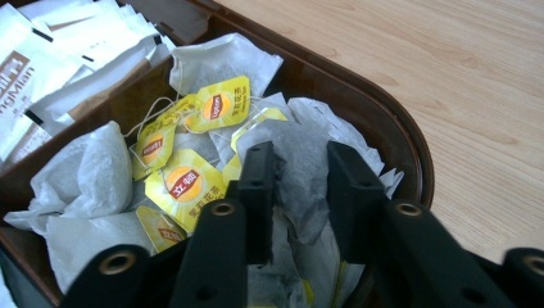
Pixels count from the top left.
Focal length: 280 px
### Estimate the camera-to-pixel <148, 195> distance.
11.7 centimeters.

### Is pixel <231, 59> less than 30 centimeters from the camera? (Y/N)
Y.

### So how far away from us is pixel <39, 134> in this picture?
13.2 centimeters.

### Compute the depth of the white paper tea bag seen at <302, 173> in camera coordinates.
8.6 centimeters.

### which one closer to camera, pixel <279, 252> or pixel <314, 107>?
Pixel <279, 252>.

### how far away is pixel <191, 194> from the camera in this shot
12.0 centimeters.

